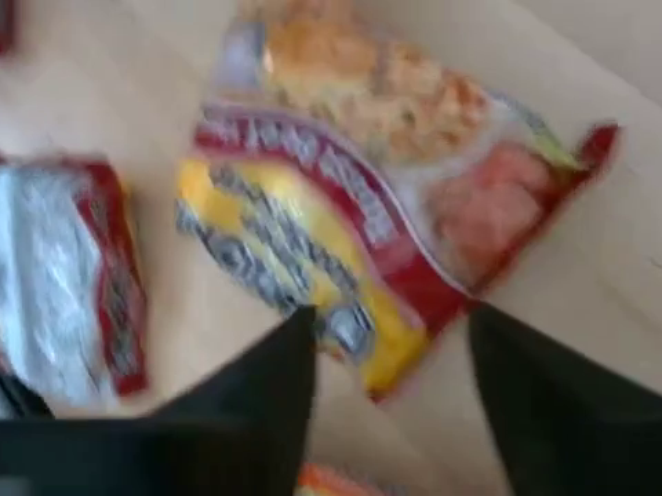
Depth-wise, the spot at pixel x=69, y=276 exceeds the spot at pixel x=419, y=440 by 4 cm.
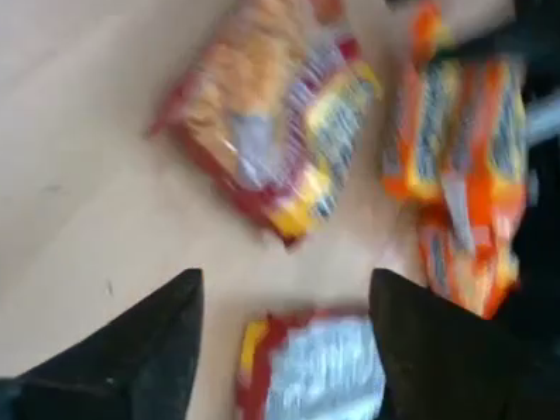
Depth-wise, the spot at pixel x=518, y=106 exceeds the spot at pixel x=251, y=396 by 9 cm.
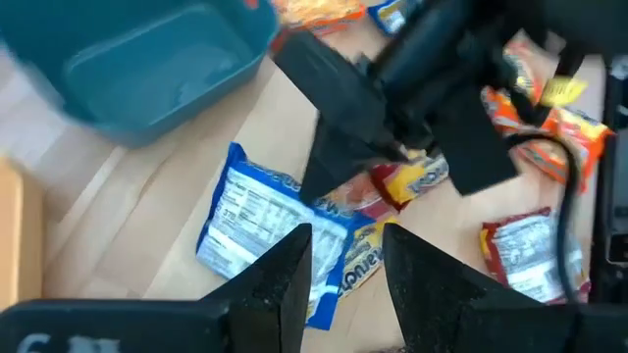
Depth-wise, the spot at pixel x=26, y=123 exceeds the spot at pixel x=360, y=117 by 15 cm.
